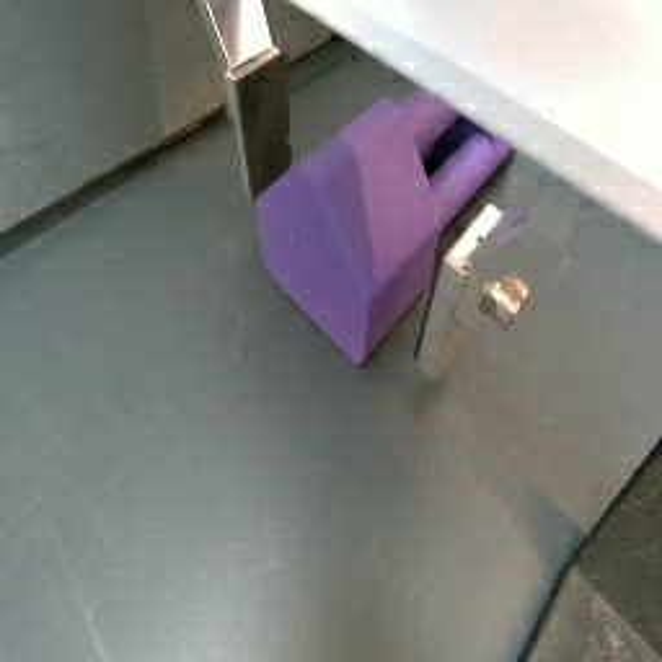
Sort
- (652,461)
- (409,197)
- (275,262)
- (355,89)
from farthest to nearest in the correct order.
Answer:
(355,89)
(275,262)
(409,197)
(652,461)

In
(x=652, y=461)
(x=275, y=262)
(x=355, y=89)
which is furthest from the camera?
(x=355, y=89)

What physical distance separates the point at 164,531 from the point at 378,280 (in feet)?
0.280

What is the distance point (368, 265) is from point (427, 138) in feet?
0.169

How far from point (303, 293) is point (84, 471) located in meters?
0.084

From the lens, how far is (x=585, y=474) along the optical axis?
12.6 cm

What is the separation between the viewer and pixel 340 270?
4.96 inches

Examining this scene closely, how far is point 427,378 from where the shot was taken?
0.467ft

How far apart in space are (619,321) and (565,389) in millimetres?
37

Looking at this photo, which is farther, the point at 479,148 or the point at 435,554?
the point at 479,148

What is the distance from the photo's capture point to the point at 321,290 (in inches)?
5.46

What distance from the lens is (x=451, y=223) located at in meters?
0.178

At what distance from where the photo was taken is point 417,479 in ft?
0.412

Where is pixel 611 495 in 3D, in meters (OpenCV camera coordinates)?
(0.089, 0.038, 0.123)

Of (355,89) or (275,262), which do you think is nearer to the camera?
(275,262)

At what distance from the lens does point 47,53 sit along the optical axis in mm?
169

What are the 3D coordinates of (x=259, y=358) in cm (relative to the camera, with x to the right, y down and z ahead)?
(-2.3, 0.7, 14.7)

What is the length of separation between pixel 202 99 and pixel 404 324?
135mm

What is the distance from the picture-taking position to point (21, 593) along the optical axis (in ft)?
0.364

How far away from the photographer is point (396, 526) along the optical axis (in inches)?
4.70

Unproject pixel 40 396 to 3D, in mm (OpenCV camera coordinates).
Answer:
(-99, 17, 139)

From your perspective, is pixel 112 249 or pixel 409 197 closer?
pixel 409 197

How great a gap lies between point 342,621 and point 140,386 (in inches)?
3.49
